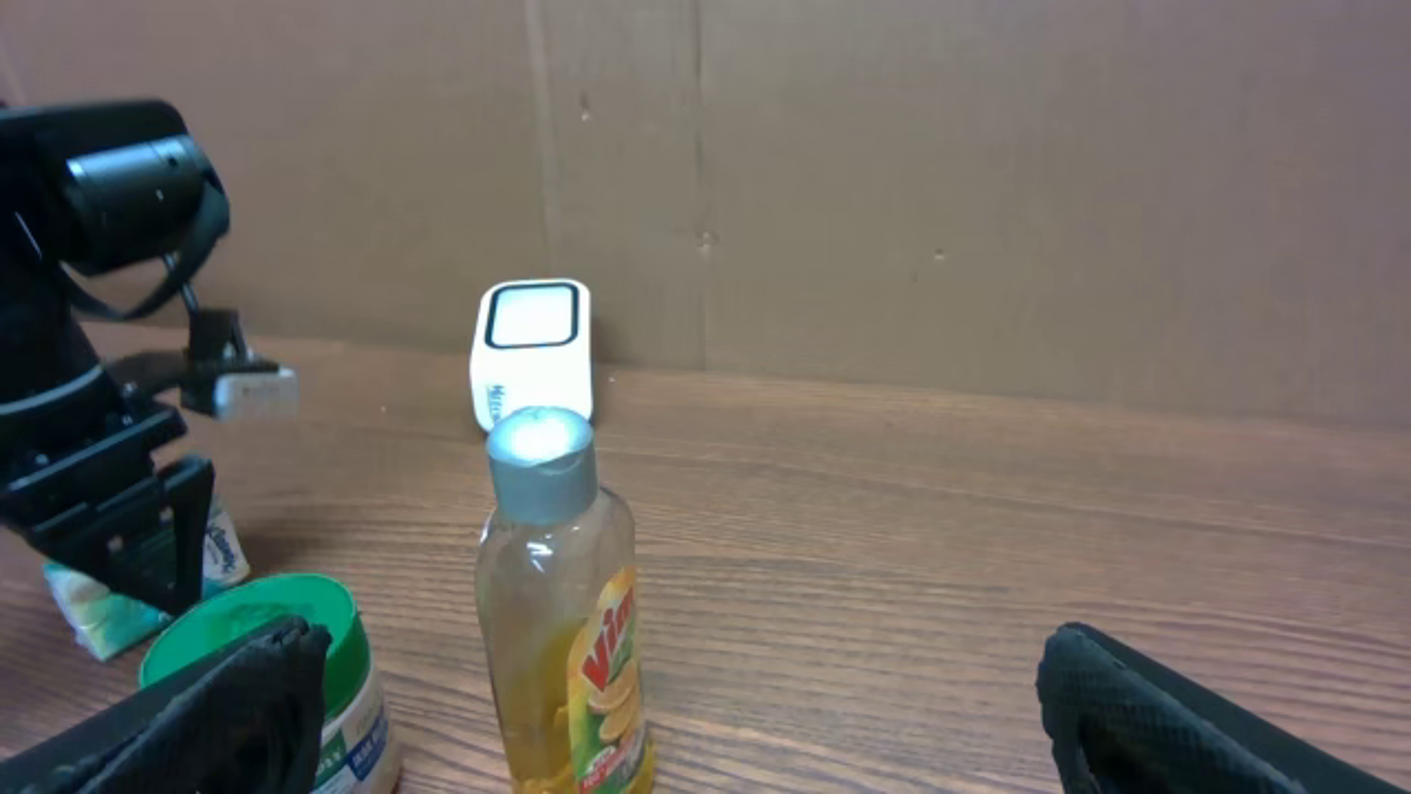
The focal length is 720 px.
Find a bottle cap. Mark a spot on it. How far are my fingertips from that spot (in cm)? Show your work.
Where the fingertips would meet: pixel (697, 656), depth ≈ 9.5 cm
Bottle cap: pixel (541, 437), depth ≈ 20.6 cm
Forward = object depth − fingertip depth = 20.6 − 9.5 = 11.1 cm
Right of the fingertips ≈ -4.5 cm
Down from the fingertips ≈ -2.2 cm
Straight-line distance = √(forward² + right² + down²) = √(11.1² + (-4.5)² + (-2.2)²) = 12.2 cm
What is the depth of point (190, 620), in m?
0.252
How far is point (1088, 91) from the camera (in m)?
0.486
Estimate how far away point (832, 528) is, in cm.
43.7
